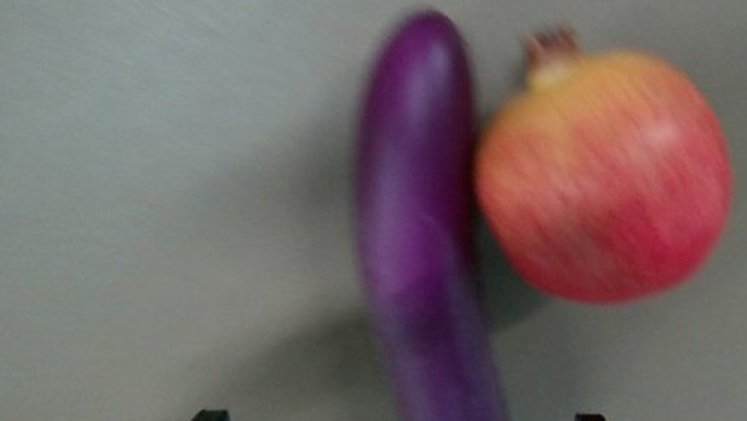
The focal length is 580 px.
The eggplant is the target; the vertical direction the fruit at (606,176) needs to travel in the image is down.
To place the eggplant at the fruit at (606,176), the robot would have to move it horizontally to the right in the image.
